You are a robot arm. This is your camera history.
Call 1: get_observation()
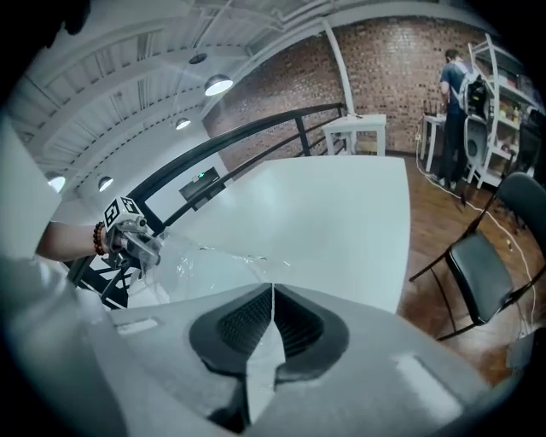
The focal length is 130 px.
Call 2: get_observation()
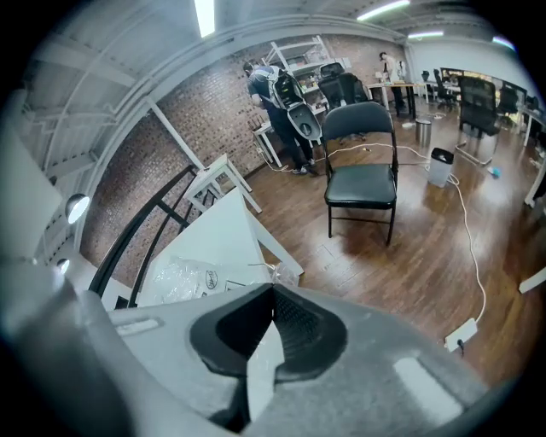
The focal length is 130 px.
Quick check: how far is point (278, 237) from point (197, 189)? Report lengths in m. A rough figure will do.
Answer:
About 1.0 m
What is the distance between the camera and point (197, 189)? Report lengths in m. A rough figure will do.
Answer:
About 1.2 m
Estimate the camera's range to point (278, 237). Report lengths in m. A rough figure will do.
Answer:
About 1.2 m
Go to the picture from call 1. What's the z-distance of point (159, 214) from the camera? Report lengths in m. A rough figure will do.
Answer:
About 4.1 m
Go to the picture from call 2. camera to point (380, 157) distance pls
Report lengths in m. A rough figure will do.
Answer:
About 1.2 m
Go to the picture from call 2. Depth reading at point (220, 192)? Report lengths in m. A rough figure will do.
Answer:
About 2.4 m
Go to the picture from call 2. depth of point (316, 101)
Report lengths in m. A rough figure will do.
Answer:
About 1.9 m
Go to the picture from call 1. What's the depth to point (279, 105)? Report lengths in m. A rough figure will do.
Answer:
About 2.4 m
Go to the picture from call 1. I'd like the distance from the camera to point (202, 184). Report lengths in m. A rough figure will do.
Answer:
About 5.2 m
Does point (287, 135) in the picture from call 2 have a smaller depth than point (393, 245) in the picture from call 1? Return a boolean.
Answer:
False
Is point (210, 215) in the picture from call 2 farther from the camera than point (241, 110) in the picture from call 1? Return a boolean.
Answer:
False
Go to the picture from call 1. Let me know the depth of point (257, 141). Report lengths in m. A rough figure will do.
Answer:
About 3.6 m
